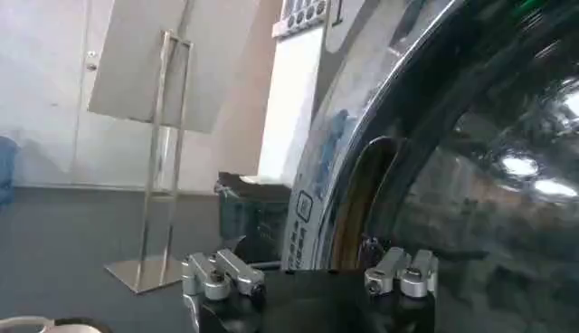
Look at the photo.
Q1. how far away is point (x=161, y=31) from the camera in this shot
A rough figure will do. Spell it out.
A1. one hundred fourteen centimetres

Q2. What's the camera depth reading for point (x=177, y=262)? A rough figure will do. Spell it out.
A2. one hundred forty-four centimetres

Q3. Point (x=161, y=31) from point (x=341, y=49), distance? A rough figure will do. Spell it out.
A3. one hundred eight centimetres

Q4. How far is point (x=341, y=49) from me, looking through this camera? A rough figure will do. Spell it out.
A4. thirty-two centimetres

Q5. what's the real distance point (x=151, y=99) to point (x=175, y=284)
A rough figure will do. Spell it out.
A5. seventy-seven centimetres

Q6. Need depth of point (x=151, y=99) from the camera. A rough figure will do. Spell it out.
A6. one hundred twenty centimetres

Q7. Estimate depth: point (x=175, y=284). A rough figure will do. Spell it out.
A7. one hundred twenty-seven centimetres

